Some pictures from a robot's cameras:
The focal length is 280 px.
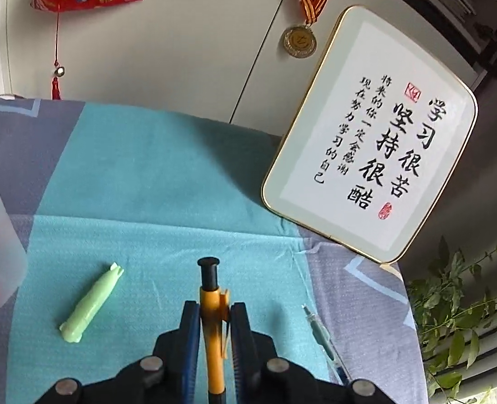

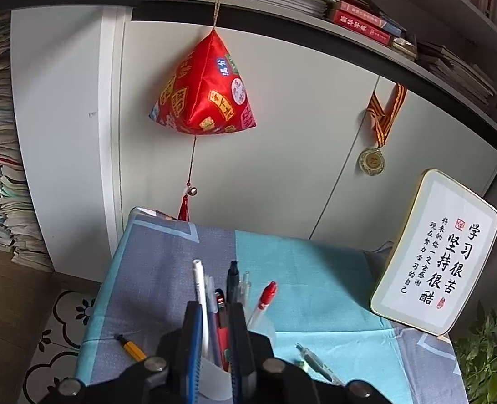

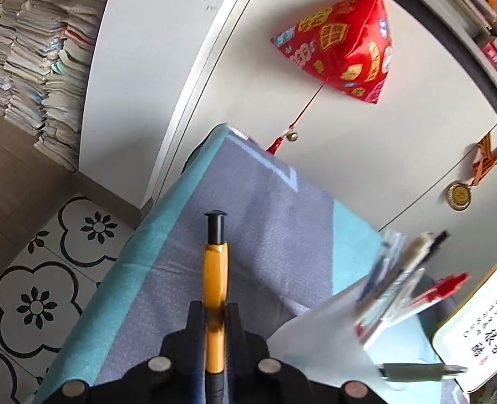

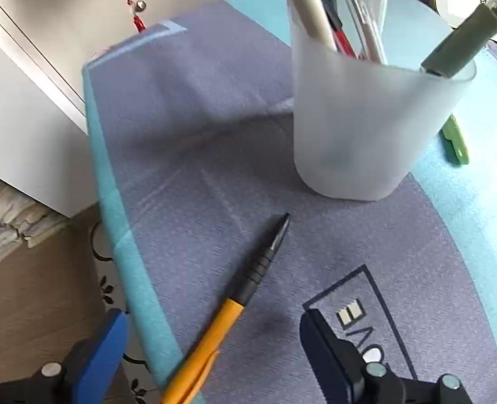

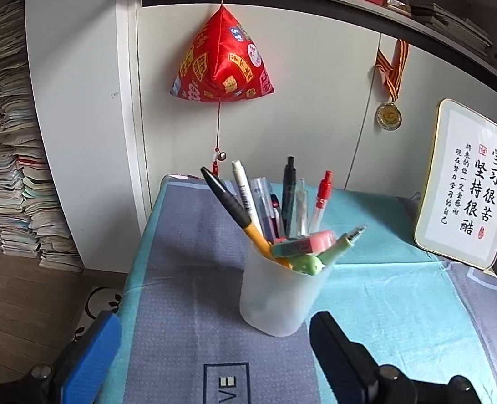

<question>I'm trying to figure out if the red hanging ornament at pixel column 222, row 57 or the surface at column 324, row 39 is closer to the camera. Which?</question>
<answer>the red hanging ornament at pixel column 222, row 57</answer>
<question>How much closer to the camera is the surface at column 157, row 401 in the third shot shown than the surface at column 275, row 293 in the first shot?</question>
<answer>17.2 centimetres</answer>
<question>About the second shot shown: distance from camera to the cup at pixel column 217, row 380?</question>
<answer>20.5 centimetres</answer>
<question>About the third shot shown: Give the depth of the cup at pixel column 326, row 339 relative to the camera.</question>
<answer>13.6 centimetres</answer>
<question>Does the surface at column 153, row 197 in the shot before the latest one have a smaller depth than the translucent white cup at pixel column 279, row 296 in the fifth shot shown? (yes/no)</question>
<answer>yes</answer>
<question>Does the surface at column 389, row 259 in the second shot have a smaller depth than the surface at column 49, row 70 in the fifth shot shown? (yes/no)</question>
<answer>yes</answer>
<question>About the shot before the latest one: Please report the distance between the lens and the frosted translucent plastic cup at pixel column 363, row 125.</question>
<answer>9.2 centimetres</answer>
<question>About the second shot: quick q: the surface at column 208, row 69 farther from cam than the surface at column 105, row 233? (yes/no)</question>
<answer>no</answer>
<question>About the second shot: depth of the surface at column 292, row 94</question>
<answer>54.2 centimetres</answer>
